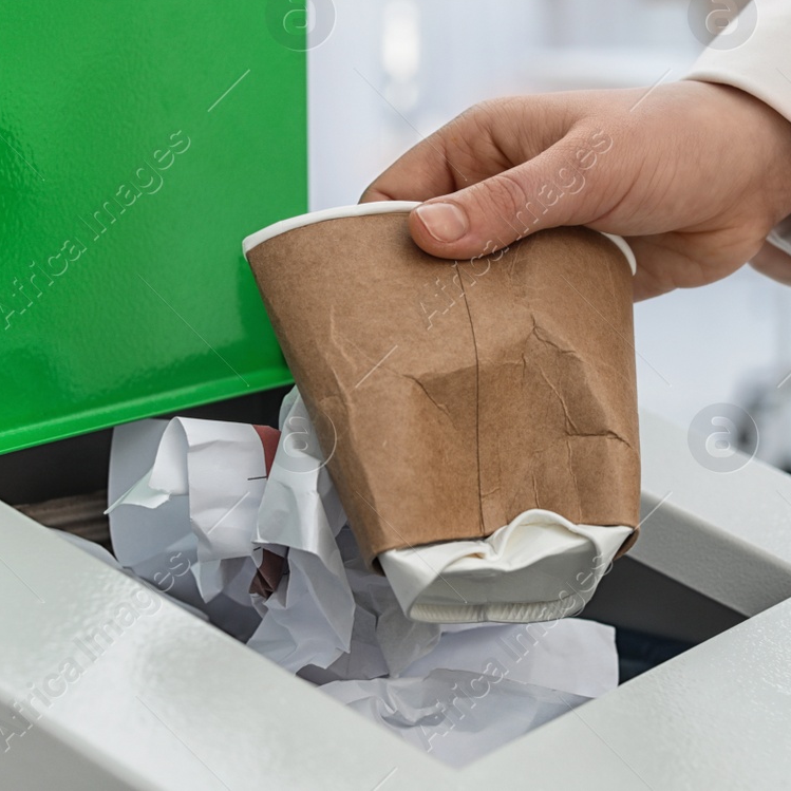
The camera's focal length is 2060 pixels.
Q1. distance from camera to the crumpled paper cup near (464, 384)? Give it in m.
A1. ~0.585 m

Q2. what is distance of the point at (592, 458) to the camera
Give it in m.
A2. ~0.593 m

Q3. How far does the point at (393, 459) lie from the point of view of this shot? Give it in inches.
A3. ~22.5 in

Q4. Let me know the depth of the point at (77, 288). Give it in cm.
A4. ~67.8 cm

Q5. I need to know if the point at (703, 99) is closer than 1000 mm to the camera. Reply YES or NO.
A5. YES

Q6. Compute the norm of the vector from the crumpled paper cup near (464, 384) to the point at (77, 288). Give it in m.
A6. ~0.161 m

